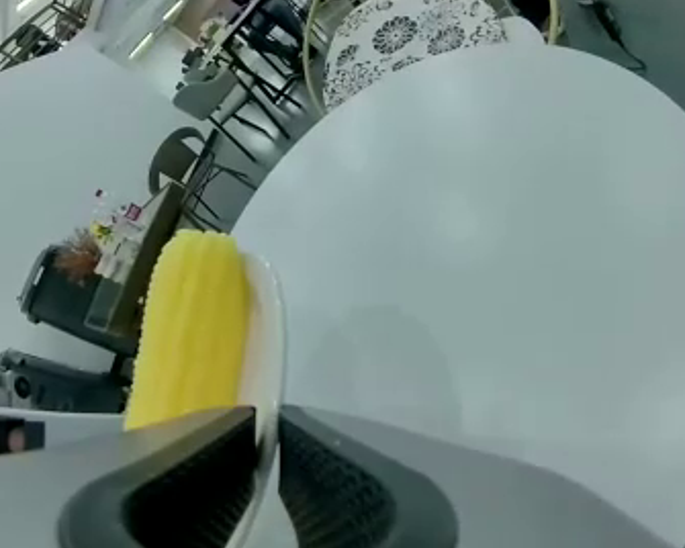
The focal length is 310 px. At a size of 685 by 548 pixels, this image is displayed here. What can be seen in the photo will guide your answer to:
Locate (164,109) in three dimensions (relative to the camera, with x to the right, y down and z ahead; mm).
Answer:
(-1887, -1836, 2764)

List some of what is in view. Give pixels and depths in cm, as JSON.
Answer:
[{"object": "corn", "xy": [189, 330], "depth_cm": 12.3}]

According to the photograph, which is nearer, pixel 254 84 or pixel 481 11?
pixel 481 11

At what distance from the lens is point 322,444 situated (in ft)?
0.273

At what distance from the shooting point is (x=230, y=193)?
223.5cm

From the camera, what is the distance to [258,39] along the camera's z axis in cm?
222.5

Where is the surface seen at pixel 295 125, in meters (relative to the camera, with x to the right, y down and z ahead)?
(-0.314, -1.087, 2.108)

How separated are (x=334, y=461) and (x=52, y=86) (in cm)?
377.1

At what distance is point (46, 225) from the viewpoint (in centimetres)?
174.9

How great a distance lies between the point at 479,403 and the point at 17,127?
11.338 ft

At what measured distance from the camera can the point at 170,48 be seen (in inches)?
143.08

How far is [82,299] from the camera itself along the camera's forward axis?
1.624 m

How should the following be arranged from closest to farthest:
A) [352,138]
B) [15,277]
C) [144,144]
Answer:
[352,138] → [15,277] → [144,144]

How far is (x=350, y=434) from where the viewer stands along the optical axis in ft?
0.292

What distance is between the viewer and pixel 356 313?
250 millimetres

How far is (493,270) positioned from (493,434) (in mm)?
96

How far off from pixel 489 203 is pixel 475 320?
3.24 inches

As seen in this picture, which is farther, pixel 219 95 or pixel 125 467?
pixel 219 95
